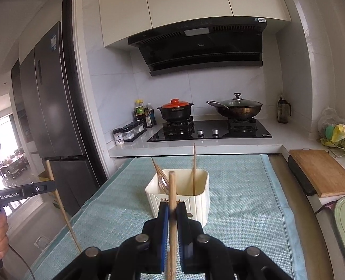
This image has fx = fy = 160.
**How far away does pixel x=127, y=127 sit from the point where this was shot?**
111.7 cm

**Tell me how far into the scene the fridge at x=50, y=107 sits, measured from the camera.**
99.1 cm

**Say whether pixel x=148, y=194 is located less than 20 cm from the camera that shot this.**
Nope

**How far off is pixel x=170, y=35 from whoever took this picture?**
95.1 cm

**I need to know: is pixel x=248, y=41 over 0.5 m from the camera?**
Yep

